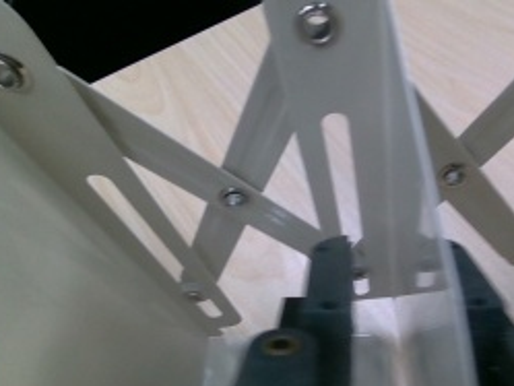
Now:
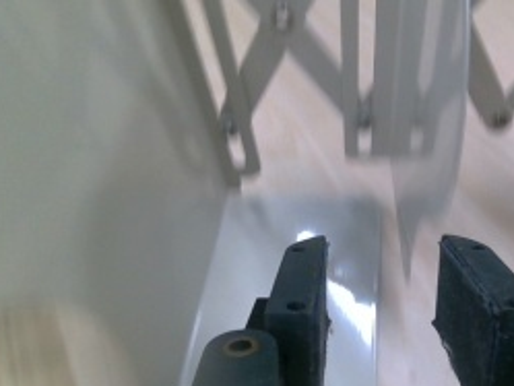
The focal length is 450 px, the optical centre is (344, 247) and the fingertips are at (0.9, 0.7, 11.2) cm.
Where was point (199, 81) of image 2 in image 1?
[143, 259]
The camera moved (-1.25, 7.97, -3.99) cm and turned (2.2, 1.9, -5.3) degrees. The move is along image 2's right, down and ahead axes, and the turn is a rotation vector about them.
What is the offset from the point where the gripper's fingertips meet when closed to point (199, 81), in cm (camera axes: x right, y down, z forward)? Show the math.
In image 1: (143, 259)
Lens distortion: small
Corrected for the turn = (143, 259) rotated by (-2.2, -1.9, 5.3) degrees = (124, 257)
Shift in y = 257 − 81 = 176 px
Pixels from centre = 257 − 247 = 10 px
Depth = (focal length × move down − pixels from centre × move ahead) / shift = (450 × 7.97 − 10 × (-3.99)) / 176 = (3586.5 − (-39.9)) / 176 = 3626.4 / 176 = 20.6 cm
Right of the camera = (x − centre x) × depth / focal length = (199 − 344) × 20.6 / 450 = -6.6 cm
Down from the camera = (y − centre y) × depth / focal length = (81 − 247) × 20.6 / 450 = -7.6 cm
Offset = (right, down, depth) − fingertips = (-6.6, -7.6, 20.6) − (0.9, 0.7, 11.2) = (-7.5, -8.3, 9.4) cm
If I closed now, would that point be between the fingertips? no
